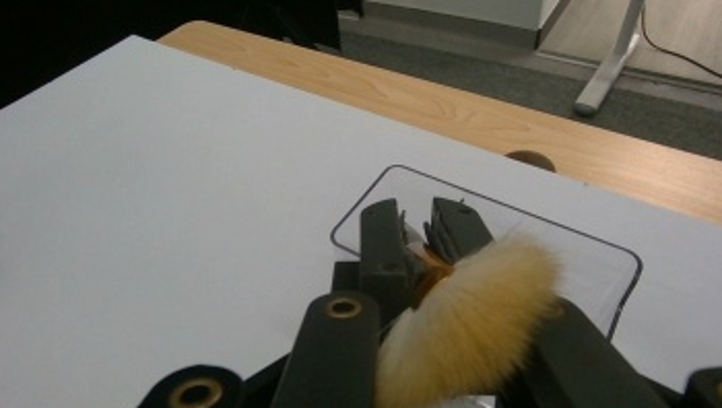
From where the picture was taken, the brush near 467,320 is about 0.07m away.
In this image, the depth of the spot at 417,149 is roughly 0.40m.
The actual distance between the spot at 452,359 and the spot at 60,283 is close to 0.37m.
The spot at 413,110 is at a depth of 0.48m.
